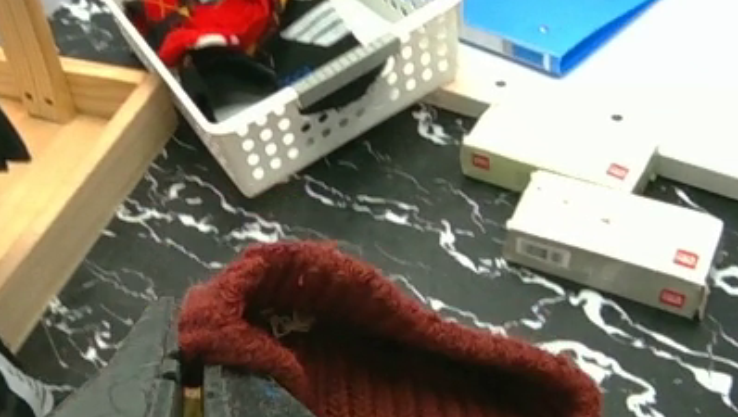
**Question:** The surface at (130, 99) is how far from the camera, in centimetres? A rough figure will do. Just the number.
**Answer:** 61

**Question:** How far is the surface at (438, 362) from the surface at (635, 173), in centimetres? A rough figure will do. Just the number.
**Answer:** 44

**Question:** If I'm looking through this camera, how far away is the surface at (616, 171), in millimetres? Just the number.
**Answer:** 552

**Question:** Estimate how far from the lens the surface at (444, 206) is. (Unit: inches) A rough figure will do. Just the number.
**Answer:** 23

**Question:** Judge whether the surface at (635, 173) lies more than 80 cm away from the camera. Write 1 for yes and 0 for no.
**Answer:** 0

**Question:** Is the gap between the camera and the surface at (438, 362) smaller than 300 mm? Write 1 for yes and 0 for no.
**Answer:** 1

